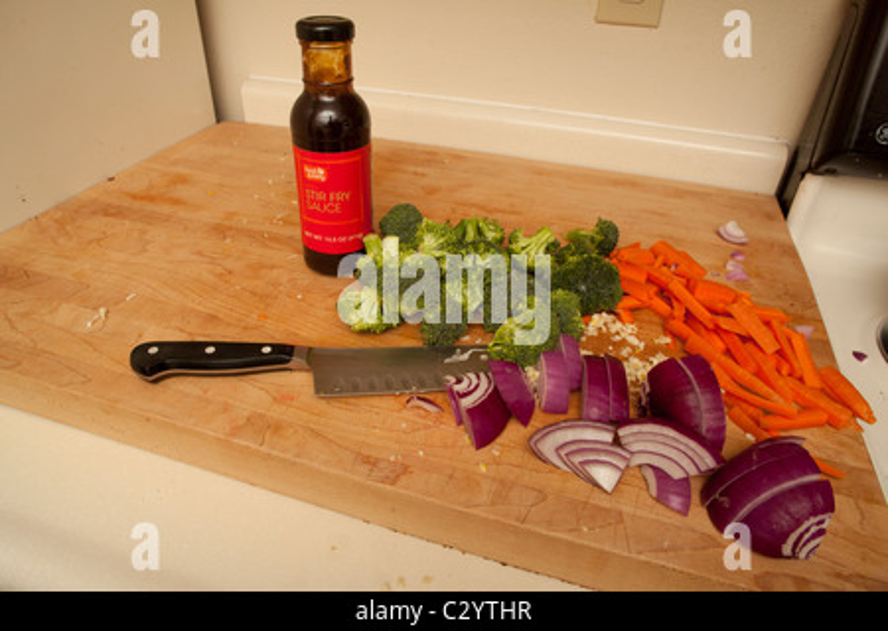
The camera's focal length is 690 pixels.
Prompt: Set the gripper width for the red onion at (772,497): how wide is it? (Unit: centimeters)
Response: 7.7 centimeters

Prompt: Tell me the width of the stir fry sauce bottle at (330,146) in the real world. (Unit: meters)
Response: 0.062 meters

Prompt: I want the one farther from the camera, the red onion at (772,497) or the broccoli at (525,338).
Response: the broccoli

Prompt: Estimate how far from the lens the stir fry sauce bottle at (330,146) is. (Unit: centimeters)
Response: 55.2 centimeters

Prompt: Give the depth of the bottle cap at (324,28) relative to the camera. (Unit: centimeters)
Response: 49.0 centimeters

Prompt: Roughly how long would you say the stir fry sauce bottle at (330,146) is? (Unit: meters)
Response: 0.209 meters

